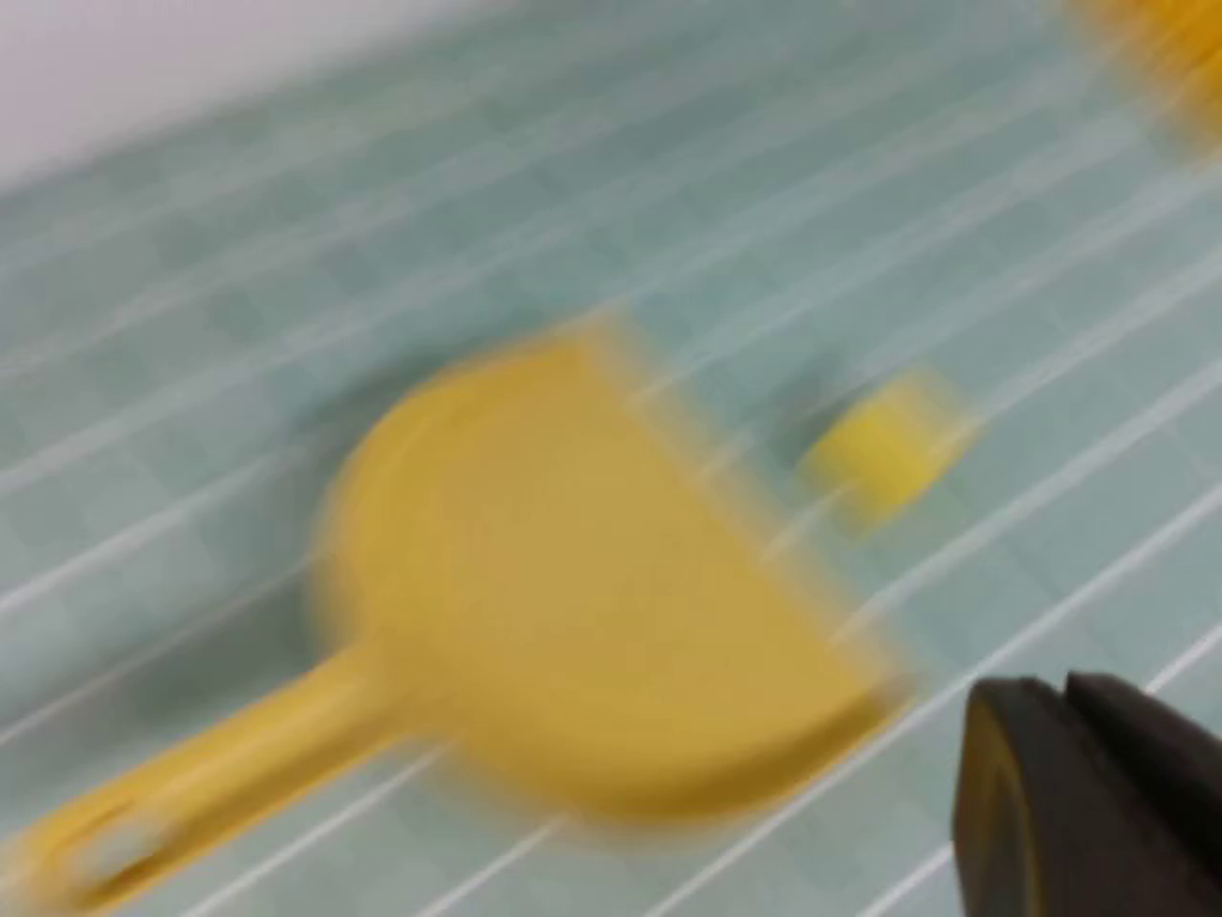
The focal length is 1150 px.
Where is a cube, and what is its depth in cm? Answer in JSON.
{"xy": [883, 446], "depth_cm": 40.9}
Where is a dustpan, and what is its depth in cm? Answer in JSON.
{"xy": [575, 595], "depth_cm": 40.6}
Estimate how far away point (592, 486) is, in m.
0.424
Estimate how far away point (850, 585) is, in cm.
42.3
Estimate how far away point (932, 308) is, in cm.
48.2
